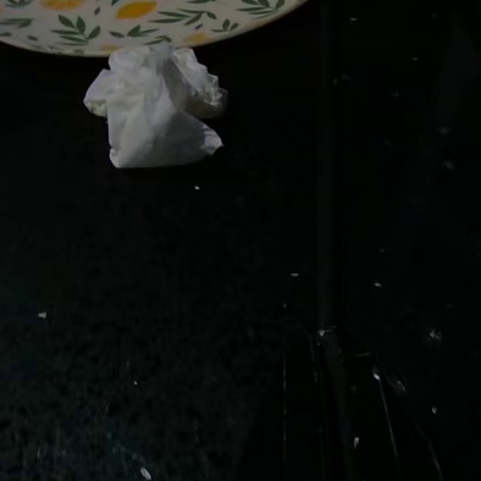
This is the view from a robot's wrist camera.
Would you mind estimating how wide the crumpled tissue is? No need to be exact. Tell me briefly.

It measures about 5 cm.

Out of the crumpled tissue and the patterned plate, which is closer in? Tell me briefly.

It's the crumpled tissue.

